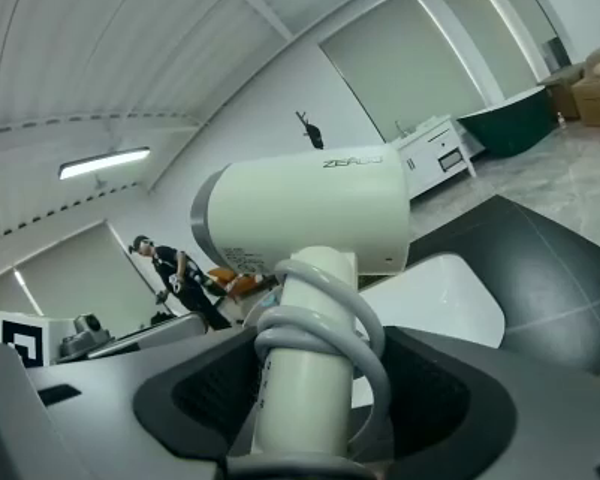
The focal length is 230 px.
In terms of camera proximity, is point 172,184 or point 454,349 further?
point 172,184

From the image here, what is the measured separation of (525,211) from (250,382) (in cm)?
55.7

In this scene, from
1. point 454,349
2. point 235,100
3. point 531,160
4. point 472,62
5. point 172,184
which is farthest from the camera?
point 172,184

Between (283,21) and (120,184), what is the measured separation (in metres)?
3.50

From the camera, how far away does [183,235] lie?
4.13 meters

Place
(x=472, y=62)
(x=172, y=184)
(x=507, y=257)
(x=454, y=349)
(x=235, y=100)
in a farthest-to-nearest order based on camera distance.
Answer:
(x=172, y=184) → (x=235, y=100) → (x=472, y=62) → (x=507, y=257) → (x=454, y=349)

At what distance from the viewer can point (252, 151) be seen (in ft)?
10.26

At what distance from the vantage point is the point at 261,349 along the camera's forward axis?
86 mm

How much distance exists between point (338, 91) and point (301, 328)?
123.29 inches

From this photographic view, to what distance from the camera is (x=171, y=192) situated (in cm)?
381.9

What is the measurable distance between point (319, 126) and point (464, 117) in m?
1.80

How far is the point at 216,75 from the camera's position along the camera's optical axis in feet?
7.78

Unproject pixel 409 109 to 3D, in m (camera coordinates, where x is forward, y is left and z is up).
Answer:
(2.365, -1.363, 1.640)

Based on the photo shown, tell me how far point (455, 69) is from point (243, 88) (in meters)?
2.89

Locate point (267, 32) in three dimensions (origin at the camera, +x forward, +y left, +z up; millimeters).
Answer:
(2049, 462, 2438)

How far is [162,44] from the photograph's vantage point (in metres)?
1.43

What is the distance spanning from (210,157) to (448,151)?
10.927ft

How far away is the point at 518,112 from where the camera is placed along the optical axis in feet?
4.81

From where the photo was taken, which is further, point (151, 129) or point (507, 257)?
point (151, 129)

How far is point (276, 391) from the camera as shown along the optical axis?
3.24 inches

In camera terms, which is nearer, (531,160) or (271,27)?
(531,160)

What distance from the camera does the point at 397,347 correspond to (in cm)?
7.9

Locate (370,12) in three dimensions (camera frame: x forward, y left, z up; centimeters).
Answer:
(194.4, -81.8, 286.3)
